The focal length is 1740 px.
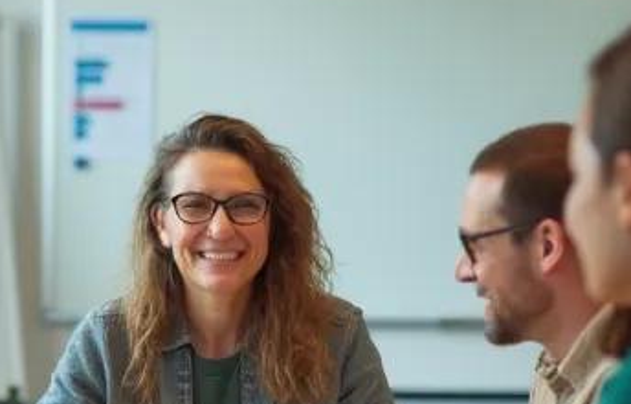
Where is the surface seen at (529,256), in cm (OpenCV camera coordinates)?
(28, 7, 229)

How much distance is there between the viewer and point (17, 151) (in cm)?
496

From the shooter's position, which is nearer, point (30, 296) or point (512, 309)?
point (512, 309)

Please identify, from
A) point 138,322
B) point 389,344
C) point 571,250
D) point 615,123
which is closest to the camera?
point 615,123

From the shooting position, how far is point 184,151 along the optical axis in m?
2.81

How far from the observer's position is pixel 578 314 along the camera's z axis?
7.46 feet

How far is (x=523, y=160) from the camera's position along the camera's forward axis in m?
2.32

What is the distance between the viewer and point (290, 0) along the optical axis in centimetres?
493

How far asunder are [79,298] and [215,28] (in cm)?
85

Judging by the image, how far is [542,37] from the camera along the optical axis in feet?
16.2

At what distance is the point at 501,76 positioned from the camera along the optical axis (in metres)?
4.94

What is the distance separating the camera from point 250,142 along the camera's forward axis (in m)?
2.81

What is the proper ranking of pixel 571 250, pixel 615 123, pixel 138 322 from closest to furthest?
pixel 615 123 < pixel 571 250 < pixel 138 322

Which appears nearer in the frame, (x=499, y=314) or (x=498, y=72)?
(x=499, y=314)

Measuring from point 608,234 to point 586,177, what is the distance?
52 mm

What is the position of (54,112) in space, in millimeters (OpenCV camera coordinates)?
(-739, -253, 4907)

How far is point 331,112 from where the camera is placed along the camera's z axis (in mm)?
4920

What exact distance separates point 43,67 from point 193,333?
2375 mm

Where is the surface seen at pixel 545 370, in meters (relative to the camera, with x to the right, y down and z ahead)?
(0.30, 0.22, 2.27)

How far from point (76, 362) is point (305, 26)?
2402 millimetres

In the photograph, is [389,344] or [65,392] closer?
[65,392]

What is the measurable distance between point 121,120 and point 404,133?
0.80m

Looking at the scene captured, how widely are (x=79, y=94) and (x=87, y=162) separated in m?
0.19
